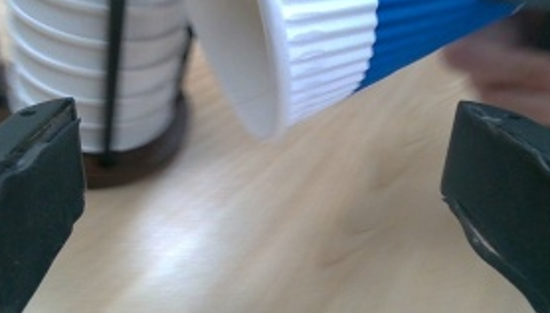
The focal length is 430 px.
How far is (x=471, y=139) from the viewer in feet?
0.308

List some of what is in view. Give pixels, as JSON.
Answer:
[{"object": "black wire holder", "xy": [115, 16]}]

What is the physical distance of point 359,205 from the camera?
0.831 feet

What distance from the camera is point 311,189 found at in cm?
24.9

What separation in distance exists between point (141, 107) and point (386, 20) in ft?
0.458

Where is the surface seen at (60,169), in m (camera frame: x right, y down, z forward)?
(-0.042, 0.003, 0.082)

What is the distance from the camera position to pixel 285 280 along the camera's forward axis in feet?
0.664

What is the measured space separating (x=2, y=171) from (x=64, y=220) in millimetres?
21

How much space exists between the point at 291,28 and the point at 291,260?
15.6 centimetres

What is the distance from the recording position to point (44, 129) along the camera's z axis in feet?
0.257

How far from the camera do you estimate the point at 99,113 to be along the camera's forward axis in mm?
182

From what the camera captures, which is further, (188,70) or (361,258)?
(188,70)

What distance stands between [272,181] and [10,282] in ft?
0.590

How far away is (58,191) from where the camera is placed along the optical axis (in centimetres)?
8.1

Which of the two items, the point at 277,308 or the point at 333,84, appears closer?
the point at 333,84

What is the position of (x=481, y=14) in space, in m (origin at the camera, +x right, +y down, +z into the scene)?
(0.045, -0.031, 0.096)

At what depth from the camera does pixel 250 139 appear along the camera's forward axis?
0.260 metres

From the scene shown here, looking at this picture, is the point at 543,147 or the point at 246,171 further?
the point at 246,171
